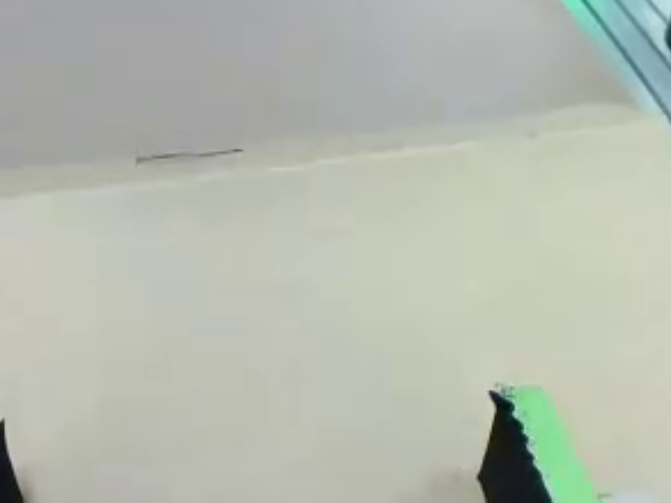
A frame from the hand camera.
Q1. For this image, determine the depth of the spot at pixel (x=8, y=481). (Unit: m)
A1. 0.128 metres

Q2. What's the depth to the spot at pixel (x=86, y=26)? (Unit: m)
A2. 0.387 metres

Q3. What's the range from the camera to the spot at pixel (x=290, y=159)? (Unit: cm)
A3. 20.7 centimetres

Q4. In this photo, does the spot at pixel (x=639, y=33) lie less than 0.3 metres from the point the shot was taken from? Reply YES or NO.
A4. NO

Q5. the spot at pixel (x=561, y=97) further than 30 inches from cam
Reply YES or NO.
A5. NO

